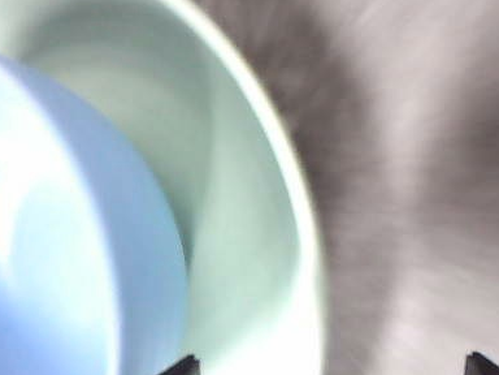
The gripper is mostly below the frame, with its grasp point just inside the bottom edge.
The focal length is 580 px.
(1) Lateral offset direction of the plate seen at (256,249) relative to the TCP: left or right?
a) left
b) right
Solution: a)
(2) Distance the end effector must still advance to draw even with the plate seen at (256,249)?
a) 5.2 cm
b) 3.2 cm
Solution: a)
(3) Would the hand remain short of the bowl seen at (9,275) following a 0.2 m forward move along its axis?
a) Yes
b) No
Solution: b)
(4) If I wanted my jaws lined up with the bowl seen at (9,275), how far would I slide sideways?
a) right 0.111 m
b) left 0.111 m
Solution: b)
